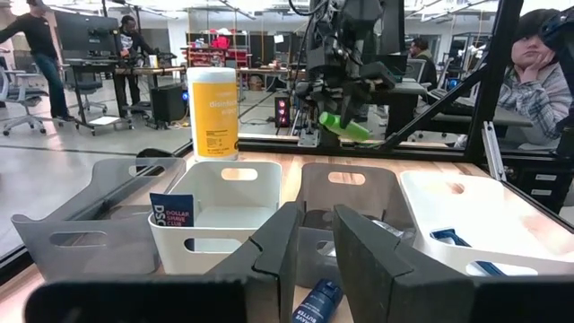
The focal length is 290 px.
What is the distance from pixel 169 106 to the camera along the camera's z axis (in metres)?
3.531

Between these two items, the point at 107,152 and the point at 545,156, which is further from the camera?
the point at 107,152

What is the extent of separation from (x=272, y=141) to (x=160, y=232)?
52.2 cm

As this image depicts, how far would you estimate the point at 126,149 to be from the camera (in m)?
2.939

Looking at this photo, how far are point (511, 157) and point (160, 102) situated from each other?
11.783ft

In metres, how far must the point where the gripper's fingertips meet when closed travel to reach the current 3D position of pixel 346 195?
0.370

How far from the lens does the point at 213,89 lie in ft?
1.968

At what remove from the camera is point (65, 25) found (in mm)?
2930

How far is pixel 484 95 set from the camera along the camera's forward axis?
2.192ft

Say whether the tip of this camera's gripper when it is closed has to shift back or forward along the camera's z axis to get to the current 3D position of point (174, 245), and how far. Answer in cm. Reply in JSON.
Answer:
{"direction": "forward", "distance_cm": 19.4}

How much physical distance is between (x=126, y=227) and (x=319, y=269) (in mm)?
216

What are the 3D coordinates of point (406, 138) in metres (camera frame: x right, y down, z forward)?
(0.294, -0.064, 0.727)

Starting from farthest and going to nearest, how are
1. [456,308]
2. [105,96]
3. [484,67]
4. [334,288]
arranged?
[105,96] > [484,67] > [334,288] > [456,308]

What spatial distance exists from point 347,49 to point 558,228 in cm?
43.0

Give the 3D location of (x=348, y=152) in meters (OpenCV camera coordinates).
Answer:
(0.149, -0.031, 0.736)

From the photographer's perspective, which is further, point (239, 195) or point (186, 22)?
point (186, 22)

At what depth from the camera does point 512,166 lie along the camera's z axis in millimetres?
707

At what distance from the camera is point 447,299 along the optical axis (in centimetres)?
4.1

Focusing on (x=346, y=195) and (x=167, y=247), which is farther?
(x=346, y=195)

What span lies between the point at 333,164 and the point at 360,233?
387 mm

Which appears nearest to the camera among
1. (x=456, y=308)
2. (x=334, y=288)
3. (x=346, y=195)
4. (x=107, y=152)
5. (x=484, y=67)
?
(x=456, y=308)

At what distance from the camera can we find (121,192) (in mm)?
467

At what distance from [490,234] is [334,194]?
0.234m

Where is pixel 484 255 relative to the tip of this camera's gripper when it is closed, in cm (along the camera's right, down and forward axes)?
(17.7, 6.8, 16.7)

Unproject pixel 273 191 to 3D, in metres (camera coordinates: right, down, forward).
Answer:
(-0.028, 0.046, 0.488)

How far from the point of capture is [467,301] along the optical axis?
3.7 centimetres

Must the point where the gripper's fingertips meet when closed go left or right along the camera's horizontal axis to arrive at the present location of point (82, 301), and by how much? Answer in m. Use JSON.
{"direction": "left", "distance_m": 0.036}
